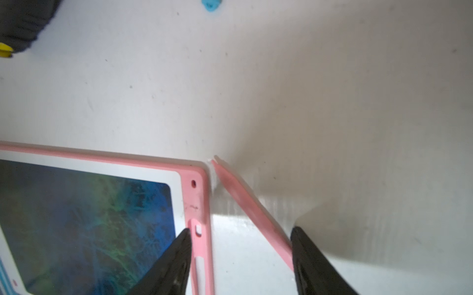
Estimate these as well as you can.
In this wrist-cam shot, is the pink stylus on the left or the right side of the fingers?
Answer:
Right, as far as I can tell.
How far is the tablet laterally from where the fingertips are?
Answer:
My estimate is 118 millimeters left.
